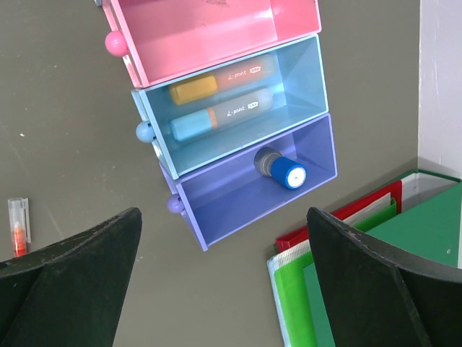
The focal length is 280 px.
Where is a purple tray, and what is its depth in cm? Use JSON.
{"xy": [224, 195], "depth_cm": 33.7}
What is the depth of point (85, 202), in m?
0.280
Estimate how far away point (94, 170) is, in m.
0.275
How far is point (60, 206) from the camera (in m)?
0.271
